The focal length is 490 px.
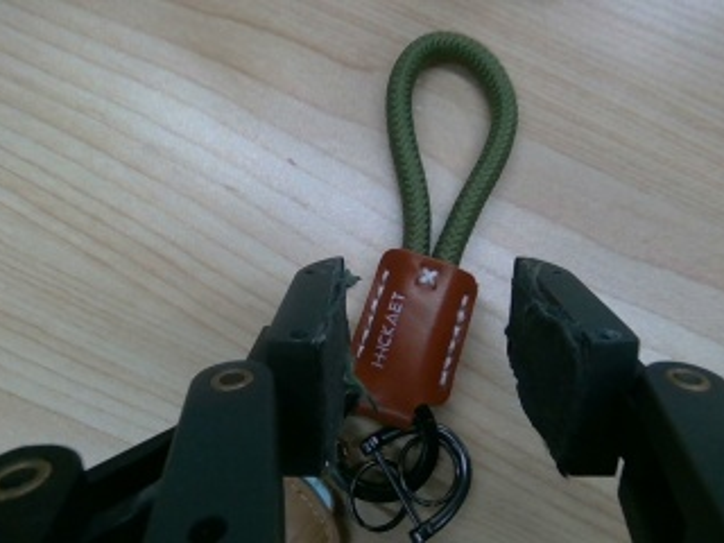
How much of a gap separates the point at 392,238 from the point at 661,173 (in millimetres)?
76

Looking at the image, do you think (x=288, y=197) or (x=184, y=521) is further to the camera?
(x=288, y=197)

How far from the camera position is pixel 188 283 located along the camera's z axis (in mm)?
129

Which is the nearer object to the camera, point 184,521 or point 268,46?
point 184,521

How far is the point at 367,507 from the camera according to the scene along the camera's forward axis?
0.12 metres

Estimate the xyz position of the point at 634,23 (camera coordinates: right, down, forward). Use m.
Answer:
(0.079, -0.072, 0.137)

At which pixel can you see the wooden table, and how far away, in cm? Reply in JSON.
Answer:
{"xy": [82, 170], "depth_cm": 13.5}

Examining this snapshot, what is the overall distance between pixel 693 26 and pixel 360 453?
151 mm

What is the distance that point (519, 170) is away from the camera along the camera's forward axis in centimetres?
13.0

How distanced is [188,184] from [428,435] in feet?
0.29

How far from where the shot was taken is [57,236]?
5.21 inches

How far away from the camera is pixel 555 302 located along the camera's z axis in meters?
0.08

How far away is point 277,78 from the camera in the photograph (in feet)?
0.45

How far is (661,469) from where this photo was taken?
0.196ft

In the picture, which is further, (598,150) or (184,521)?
(598,150)

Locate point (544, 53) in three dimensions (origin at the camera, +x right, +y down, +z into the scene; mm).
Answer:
(52, -62, 136)

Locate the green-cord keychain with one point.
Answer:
(417,329)

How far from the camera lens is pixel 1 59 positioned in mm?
142

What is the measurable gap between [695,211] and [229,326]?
127 mm
